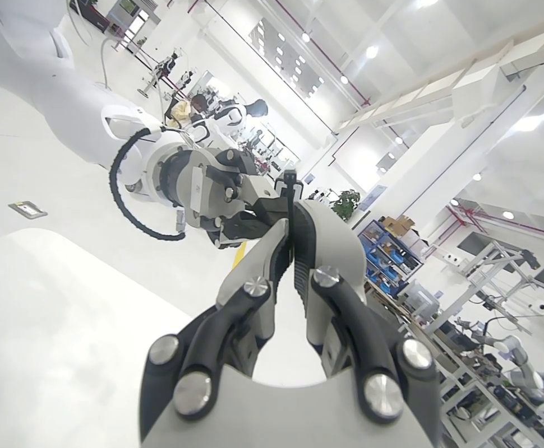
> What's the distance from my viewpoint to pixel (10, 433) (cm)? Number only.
32.2
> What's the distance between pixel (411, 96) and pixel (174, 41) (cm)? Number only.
904.6
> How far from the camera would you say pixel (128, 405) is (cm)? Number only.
42.8
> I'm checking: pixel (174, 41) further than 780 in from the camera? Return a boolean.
false
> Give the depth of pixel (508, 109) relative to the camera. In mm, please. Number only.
4991
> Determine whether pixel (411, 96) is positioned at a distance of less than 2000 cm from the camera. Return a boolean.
true
